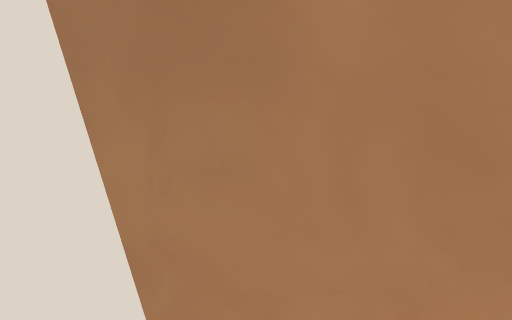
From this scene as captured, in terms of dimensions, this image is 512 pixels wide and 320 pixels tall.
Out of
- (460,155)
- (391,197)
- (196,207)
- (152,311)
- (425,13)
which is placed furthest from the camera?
(152,311)

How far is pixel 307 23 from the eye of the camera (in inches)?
25.62

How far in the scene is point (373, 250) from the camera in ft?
2.63

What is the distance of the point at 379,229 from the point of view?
77.0 centimetres

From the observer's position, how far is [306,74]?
0.69 m

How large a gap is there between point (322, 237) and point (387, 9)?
44.4 cm

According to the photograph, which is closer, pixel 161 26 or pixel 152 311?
pixel 161 26

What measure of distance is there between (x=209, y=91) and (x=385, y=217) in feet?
1.27

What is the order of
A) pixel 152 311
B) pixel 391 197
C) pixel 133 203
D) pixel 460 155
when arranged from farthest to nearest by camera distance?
pixel 152 311
pixel 133 203
pixel 391 197
pixel 460 155

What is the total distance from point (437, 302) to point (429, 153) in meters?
0.30

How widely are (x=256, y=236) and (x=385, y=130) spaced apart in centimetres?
40.5

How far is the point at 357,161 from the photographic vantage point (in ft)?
2.38

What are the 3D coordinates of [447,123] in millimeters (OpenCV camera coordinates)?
(268, -51, 615)

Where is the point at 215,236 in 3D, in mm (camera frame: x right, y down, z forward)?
(-95, 180, 1033)

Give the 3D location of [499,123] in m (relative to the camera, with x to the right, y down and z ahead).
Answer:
(0.321, -0.048, 0.579)

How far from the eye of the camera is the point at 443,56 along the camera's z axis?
22.63 inches

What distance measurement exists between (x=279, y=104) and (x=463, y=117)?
28.8 centimetres

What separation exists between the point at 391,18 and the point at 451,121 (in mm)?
165

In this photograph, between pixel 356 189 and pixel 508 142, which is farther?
pixel 356 189

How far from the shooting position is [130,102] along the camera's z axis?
954 millimetres

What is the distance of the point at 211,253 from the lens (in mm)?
1076

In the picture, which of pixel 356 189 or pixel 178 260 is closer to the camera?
pixel 356 189

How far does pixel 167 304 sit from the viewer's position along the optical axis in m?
1.33
